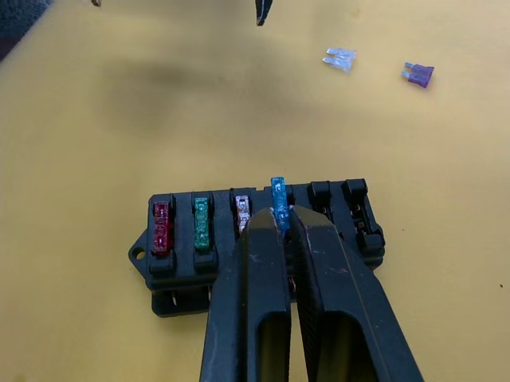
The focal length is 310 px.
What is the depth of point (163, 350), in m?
0.118
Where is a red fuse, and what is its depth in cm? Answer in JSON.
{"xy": [162, 224], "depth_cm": 11.9}
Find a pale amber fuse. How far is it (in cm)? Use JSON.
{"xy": [241, 215], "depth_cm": 12.5}
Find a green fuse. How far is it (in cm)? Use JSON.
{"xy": [202, 224], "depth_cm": 12.0}
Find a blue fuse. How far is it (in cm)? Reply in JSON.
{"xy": [278, 197], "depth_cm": 10.9}
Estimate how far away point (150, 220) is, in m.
0.122
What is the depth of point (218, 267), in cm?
11.6
